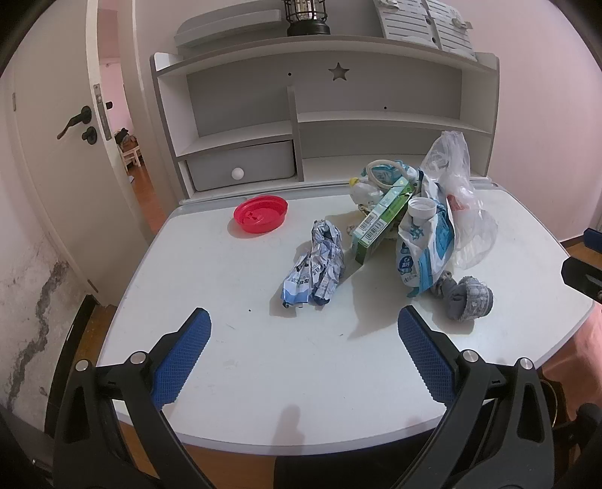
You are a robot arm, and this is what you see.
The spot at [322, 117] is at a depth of 41.5 cm.
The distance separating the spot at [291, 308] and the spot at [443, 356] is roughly 18.4 cm.
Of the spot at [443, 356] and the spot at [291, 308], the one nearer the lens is the spot at [443, 356].
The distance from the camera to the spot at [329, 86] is 45.4 cm.
